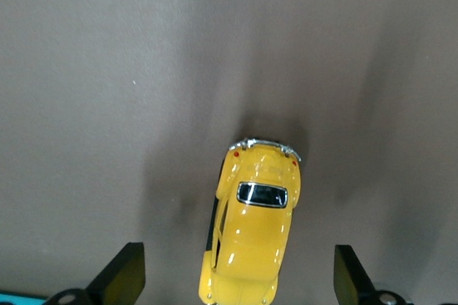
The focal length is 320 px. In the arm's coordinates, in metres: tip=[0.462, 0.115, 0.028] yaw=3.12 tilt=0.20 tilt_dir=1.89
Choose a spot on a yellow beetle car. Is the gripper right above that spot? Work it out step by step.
Yellow beetle car: pixel (252, 229)
Spot straight below the gripper: (240, 245)
Offset right in the picture ≈ 0.006 m
Offset up in the picture ≈ 0.009 m
Picture right, in the arm's axes = (cos(yaw), sin(yaw)) = (cos(3.12), sin(3.12)) = (-1.000, 0.022)
Picture up, in the arm's axes = (-sin(yaw), cos(yaw)) = (-0.022, -1.000)
Move = offset right × picture right + offset up × picture up = 0.006 × (-1.000, 0.022) + 0.009 × (-0.022, -1.000) = (-0.006, -0.009) m
New position = tip + move = (0.462, 0.115) + (-0.006, -0.009) = (0.456, 0.106) m
Length of the move = √((-0.006)² + (-0.009)²) = 0.011 m
Lined up (within 0.02 m)? 0.011 < 0.02, so yes
